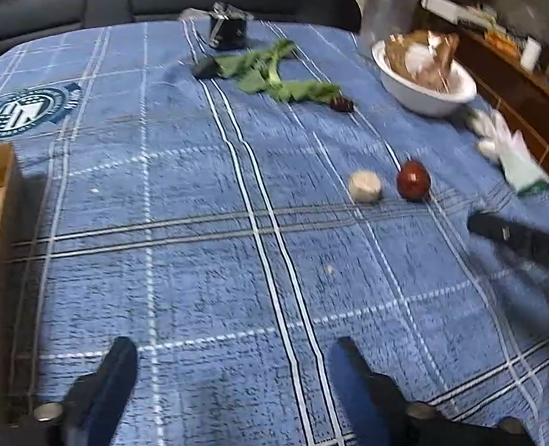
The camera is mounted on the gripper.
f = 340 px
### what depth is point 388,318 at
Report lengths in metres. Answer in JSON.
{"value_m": 0.20}

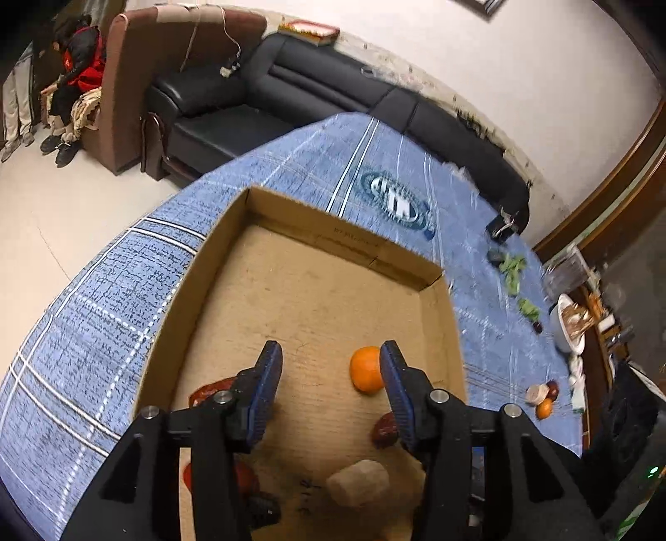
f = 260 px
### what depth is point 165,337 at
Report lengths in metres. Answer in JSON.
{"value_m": 0.11}

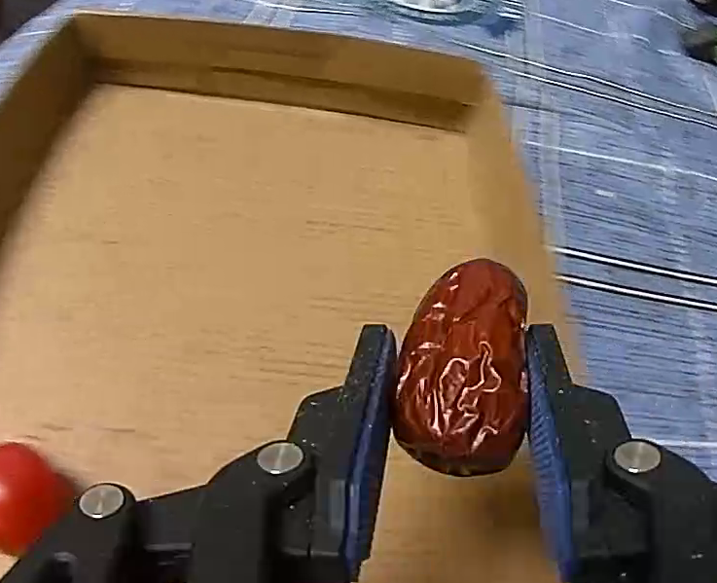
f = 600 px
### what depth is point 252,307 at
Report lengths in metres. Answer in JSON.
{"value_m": 0.21}

